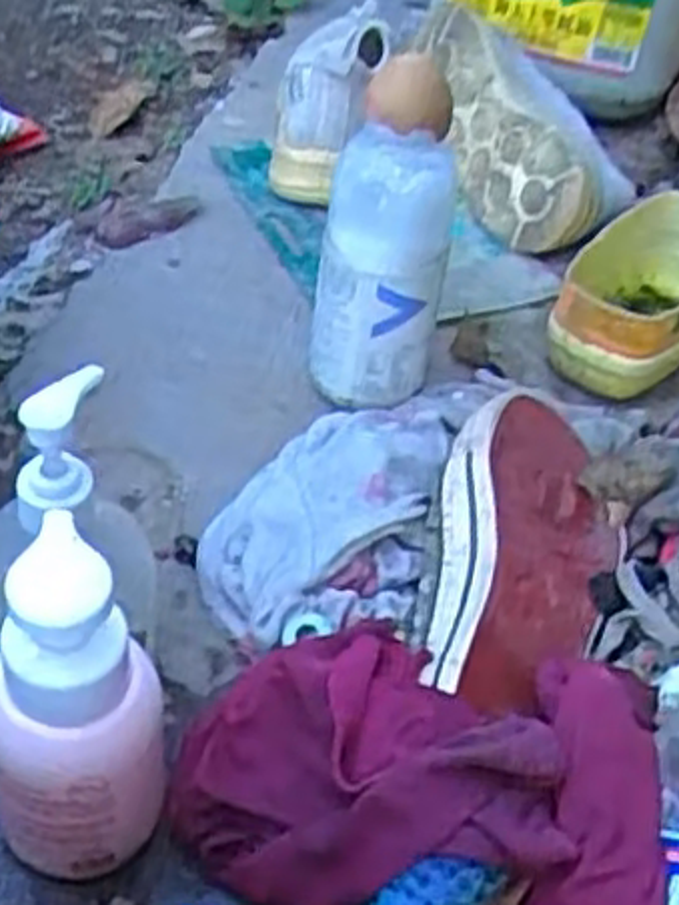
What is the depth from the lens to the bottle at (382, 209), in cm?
64.3
